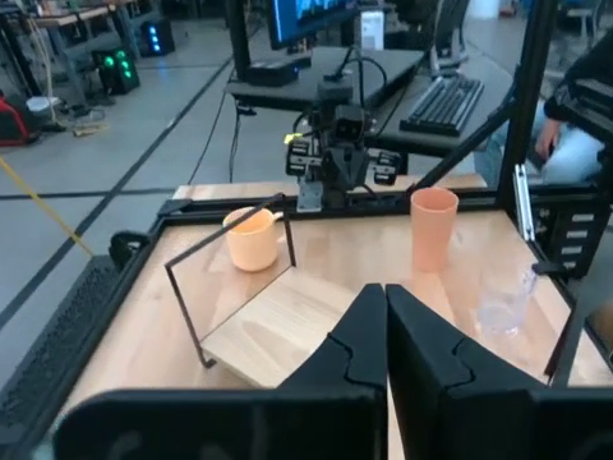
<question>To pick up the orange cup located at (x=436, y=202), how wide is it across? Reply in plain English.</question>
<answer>About 7 cm, judging by the image.</answer>
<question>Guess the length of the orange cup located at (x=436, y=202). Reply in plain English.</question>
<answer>14 cm.</answer>
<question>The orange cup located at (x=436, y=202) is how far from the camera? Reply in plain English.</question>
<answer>That's 70 cm.</answer>
